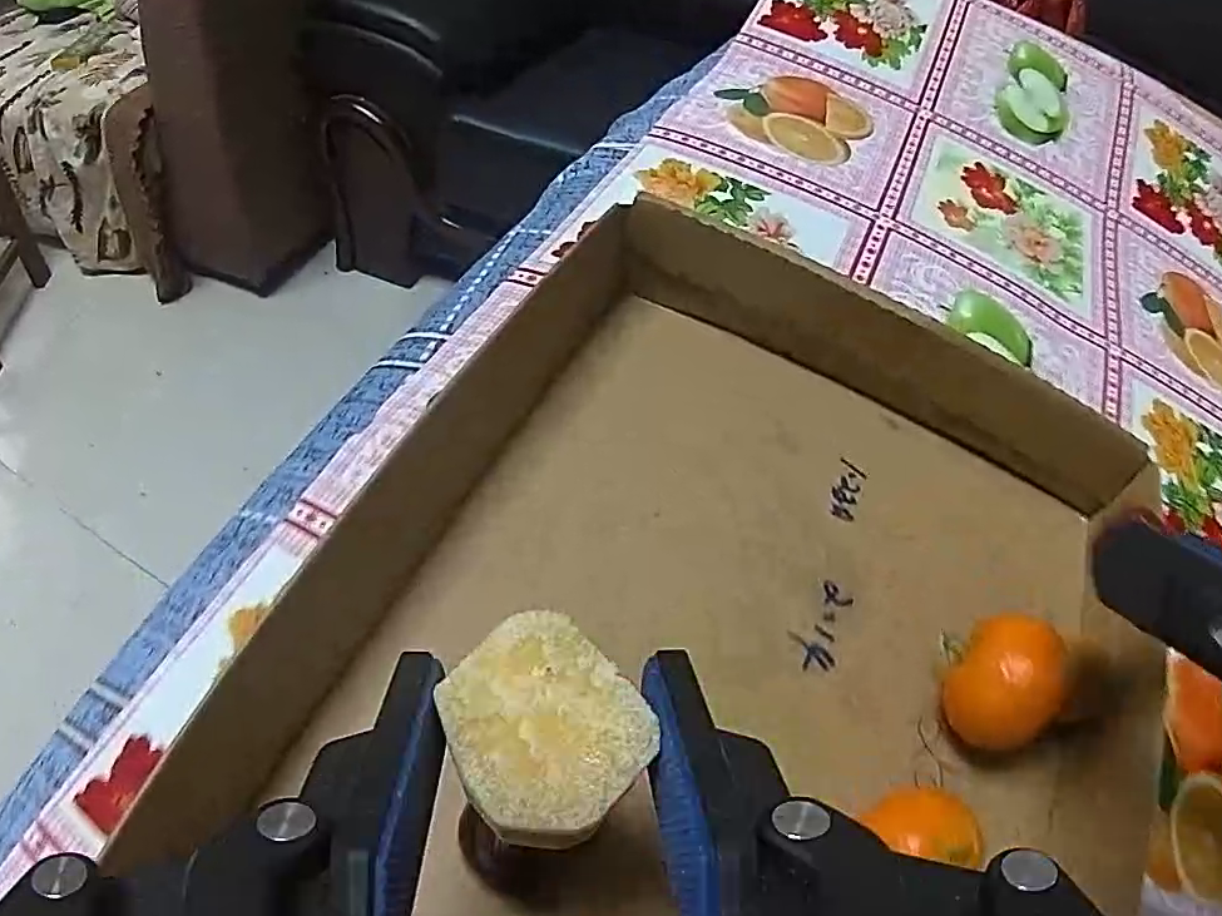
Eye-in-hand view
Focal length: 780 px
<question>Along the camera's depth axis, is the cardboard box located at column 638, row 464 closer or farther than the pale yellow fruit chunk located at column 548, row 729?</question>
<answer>farther</answer>
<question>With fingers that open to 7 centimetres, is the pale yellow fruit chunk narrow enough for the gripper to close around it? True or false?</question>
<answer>true</answer>
